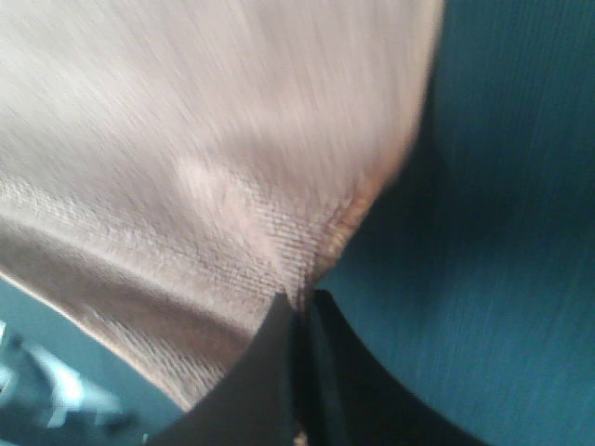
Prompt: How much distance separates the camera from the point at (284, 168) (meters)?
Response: 0.146 meters

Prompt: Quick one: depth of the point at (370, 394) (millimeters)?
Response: 73 millimeters

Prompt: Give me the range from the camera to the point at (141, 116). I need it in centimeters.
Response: 16.6 centimeters

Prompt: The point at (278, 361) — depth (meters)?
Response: 0.083 meters

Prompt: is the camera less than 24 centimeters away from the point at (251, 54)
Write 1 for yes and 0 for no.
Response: 1

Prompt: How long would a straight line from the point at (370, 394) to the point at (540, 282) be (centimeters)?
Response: 8.2 centimeters

